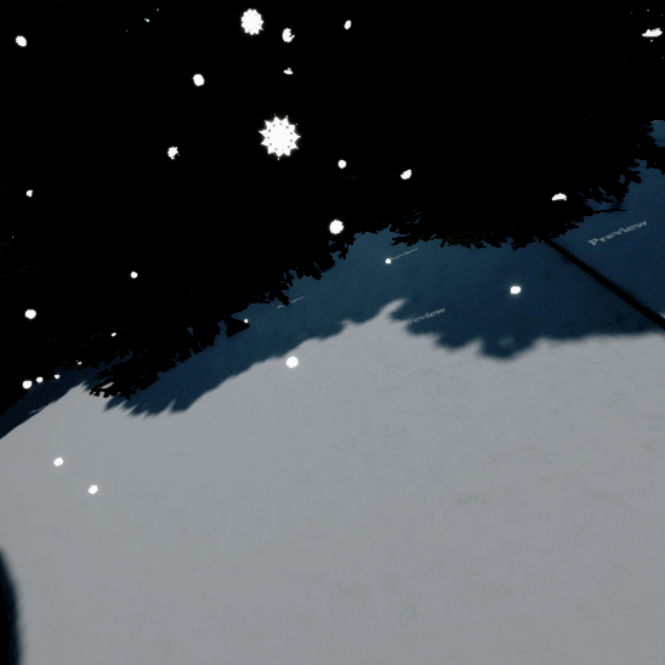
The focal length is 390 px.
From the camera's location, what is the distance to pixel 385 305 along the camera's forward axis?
20.6ft

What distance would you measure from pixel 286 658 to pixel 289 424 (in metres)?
2.39

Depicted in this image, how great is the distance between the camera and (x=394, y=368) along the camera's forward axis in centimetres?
484

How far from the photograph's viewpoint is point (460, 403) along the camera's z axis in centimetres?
392

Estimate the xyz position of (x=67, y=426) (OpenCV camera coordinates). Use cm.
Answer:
(-568, 201, 840)

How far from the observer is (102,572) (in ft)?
14.2

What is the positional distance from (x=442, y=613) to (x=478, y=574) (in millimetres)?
339

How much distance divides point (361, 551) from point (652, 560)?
1879 mm

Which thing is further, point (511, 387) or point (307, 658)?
point (511, 387)

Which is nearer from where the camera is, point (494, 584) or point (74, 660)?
point (494, 584)

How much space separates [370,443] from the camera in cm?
403

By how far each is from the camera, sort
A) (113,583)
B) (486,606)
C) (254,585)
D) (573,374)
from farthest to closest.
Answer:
1. (113,583)
2. (573,374)
3. (254,585)
4. (486,606)

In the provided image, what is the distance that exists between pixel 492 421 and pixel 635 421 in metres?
1.04

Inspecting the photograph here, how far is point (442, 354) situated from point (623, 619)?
279 cm

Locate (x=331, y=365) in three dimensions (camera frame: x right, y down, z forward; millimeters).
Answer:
(-6, 471, 5566)

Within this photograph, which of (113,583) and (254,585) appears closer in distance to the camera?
(254,585)

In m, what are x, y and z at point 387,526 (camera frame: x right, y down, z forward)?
(0.45, 1.57, 3.25)

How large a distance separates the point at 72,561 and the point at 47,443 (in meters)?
4.42

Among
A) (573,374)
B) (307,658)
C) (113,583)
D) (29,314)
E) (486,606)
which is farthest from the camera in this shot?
(29,314)

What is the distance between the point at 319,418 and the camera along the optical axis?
15.6 ft

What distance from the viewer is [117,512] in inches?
200

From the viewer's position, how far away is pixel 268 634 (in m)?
2.99

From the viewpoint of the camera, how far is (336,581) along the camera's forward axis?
121 inches
